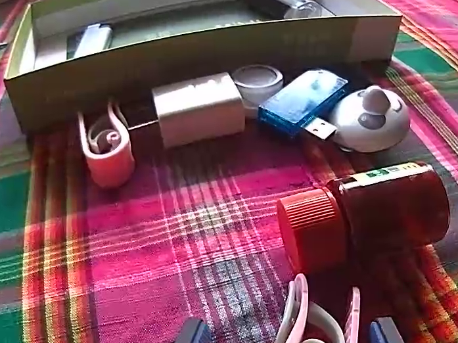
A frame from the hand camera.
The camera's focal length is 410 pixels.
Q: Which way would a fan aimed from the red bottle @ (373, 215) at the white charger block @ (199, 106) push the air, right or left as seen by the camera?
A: Left
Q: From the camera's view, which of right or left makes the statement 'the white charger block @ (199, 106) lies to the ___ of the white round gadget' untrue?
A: Right
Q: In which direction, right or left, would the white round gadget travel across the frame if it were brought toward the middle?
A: Left
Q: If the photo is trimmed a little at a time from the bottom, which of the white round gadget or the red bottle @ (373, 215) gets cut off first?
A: The red bottle
